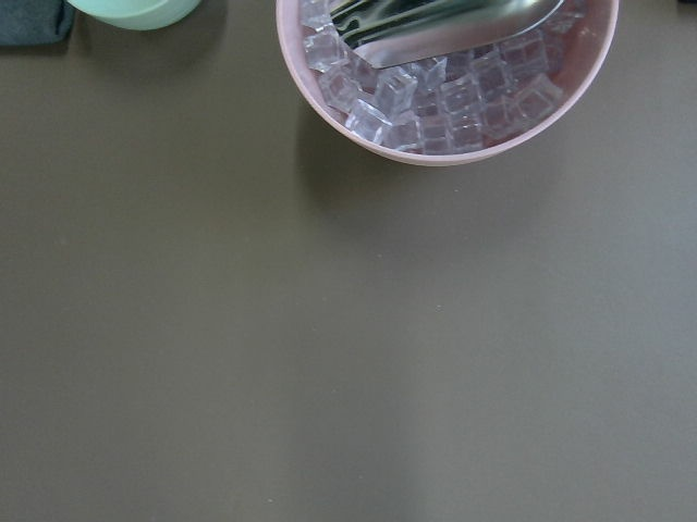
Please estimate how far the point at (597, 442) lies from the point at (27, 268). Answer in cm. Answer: About 46.4cm apart.
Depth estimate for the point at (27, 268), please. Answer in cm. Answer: It's about 41.9cm away.
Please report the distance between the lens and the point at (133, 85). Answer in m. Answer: The camera is 0.422m from the point at (133, 85).
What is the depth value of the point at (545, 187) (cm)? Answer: Around 37.6cm.
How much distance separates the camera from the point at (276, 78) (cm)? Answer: Approximately 40.8cm.
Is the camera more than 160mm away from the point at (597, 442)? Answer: yes
